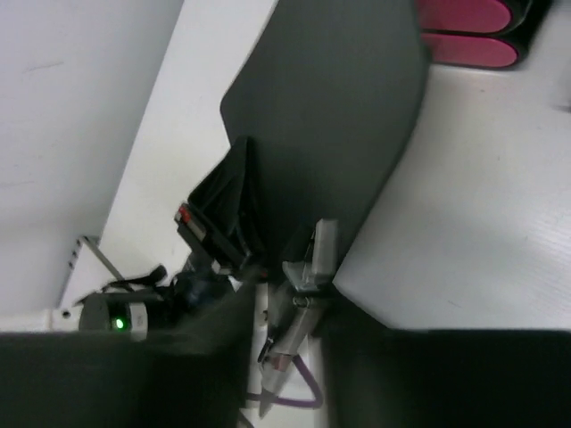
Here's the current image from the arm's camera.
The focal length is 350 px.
(1) Less than 0.23 m between the lens and the spot at 273,160? True or false?
Solution: false
(2) Less than 0.51 m between the lens and the spot at 475,90? True or false?
Solution: true
(3) Less than 0.54 m between the lens and the spot at 112,168? True or false?
Solution: false
